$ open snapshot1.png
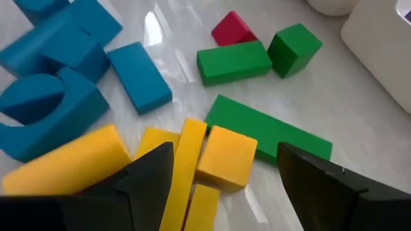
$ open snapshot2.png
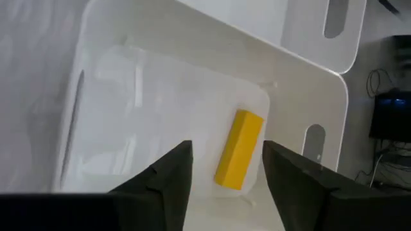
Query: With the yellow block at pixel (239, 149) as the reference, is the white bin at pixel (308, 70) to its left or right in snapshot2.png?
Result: right
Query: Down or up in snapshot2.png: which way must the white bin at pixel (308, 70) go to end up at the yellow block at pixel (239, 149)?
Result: down
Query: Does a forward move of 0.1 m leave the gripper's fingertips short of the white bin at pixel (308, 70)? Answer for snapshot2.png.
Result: no
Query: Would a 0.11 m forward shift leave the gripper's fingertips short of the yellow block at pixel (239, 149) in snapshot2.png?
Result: no
